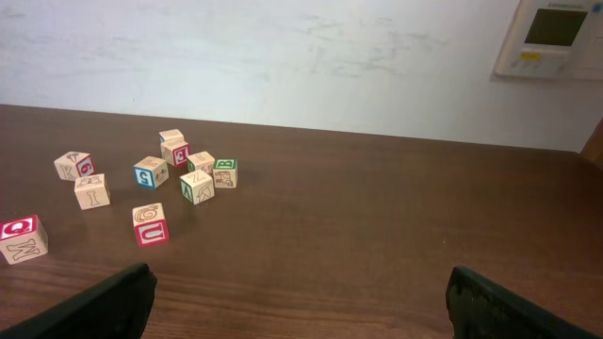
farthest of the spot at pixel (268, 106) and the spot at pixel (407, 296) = The spot at pixel (268, 106)
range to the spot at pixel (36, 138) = 0.517 m
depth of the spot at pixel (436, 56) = 0.548 m
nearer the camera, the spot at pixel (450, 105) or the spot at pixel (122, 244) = The spot at pixel (122, 244)
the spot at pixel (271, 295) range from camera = 0.286 m
